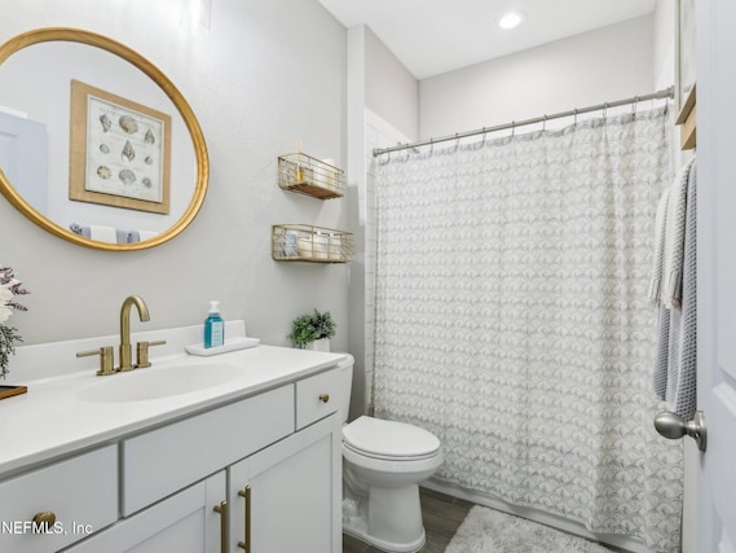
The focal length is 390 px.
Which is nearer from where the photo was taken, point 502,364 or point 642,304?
point 642,304

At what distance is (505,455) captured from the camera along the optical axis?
1988 millimetres

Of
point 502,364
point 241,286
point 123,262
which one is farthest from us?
point 502,364

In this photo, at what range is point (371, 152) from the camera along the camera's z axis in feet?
7.90

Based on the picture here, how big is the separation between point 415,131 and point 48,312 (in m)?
2.60

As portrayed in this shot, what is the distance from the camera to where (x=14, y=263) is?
3.37ft

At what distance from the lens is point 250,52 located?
1712 millimetres

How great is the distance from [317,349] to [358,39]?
1815 millimetres

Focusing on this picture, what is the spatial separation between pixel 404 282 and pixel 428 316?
24 cm

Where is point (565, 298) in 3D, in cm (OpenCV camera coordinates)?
(91, 10, 183)

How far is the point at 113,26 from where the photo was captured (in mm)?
1239

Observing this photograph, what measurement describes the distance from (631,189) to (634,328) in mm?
595

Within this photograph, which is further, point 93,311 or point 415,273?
point 415,273

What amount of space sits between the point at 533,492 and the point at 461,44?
263 centimetres

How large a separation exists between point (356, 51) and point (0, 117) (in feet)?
6.05

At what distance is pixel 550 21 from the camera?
91.7 inches

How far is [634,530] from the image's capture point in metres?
1.72

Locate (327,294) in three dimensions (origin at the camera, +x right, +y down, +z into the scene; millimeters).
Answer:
(-224, 100, 2195)

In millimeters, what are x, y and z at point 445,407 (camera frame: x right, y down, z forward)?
(422, 711, 2150)

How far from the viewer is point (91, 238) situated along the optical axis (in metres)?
1.17

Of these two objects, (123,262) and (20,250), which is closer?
(20,250)

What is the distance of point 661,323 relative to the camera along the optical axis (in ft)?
3.54

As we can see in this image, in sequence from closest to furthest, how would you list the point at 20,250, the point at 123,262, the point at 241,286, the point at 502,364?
the point at 20,250, the point at 123,262, the point at 241,286, the point at 502,364
